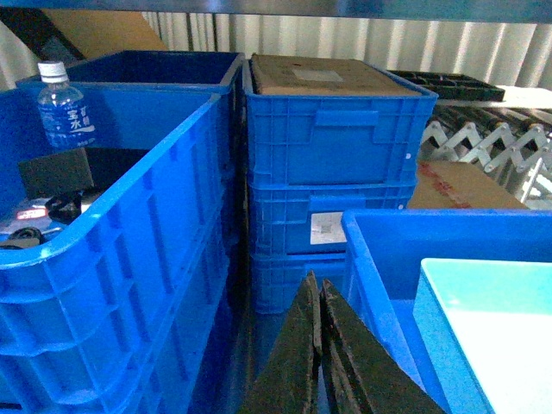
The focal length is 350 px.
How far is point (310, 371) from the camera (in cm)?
6.7
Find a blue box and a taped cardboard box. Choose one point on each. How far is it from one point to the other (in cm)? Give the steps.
Blue box: at (307, 140), depth ~ 58.6 cm
Taped cardboard box: at (279, 75), depth ~ 68.5 cm
Difference in the image plane ~ 15.5 cm
Depth difference = 68.5 - 58.6 = 9.9 cm
Straight-line distance = sqrt(difference in the image plane**2 + depth difference**2) = sqrt(15.5**2 + 9.9**2) = 18.4 cm
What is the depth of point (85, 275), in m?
0.219
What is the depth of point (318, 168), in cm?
61.4
